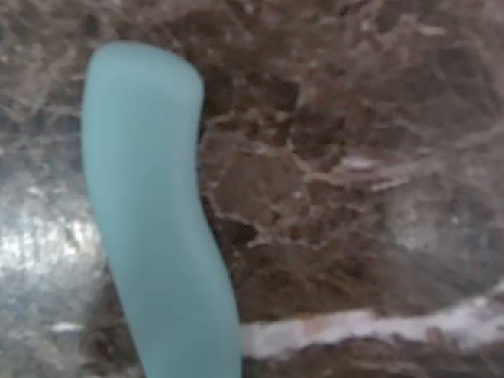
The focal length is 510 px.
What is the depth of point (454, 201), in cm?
8.6
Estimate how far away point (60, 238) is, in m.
0.093
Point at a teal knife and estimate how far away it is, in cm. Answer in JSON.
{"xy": [143, 87], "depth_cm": 7.6}
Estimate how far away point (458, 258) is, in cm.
8.9
